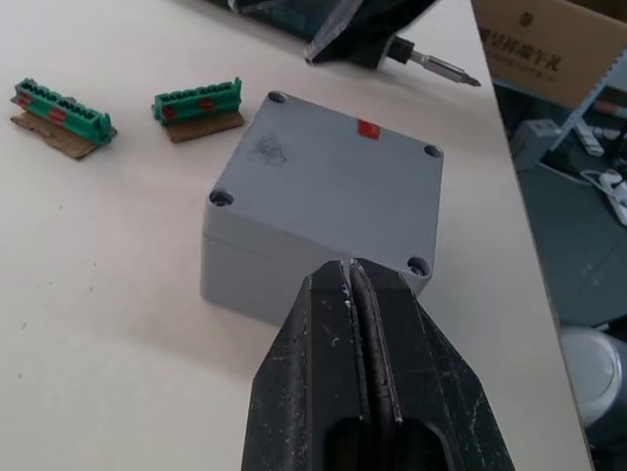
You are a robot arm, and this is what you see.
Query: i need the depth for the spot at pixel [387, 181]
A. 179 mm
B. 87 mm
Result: A
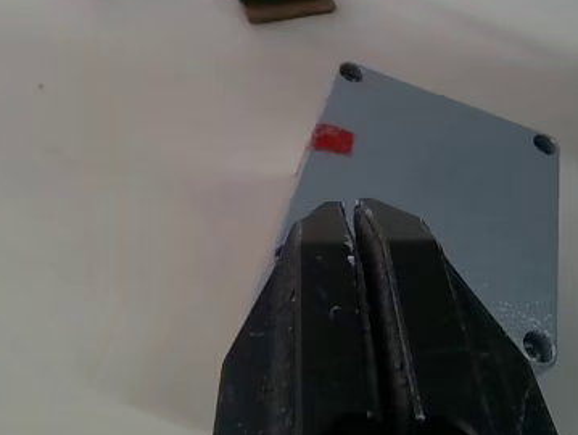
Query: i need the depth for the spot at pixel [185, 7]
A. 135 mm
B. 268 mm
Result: B
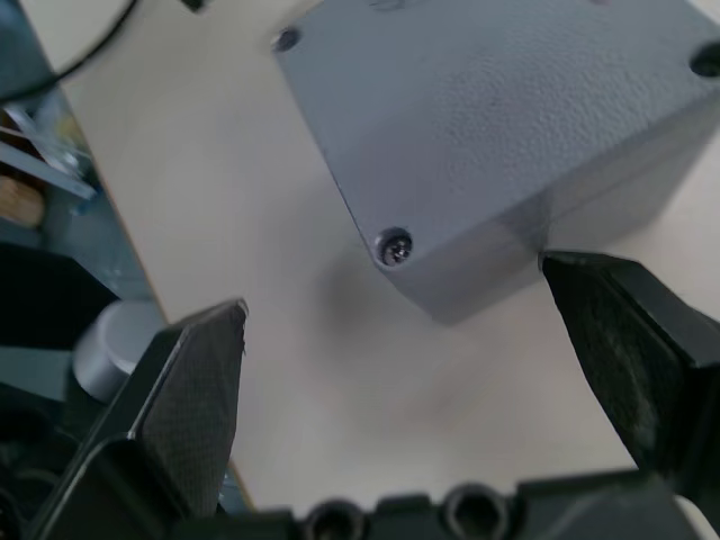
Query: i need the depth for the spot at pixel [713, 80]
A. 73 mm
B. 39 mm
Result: A
